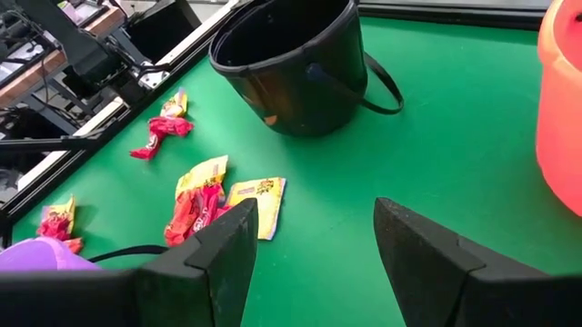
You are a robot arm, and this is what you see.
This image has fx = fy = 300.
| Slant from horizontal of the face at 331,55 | 82° |
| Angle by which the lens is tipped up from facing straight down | 44° |
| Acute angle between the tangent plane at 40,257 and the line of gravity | 14° |
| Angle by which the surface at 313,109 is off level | 81° |
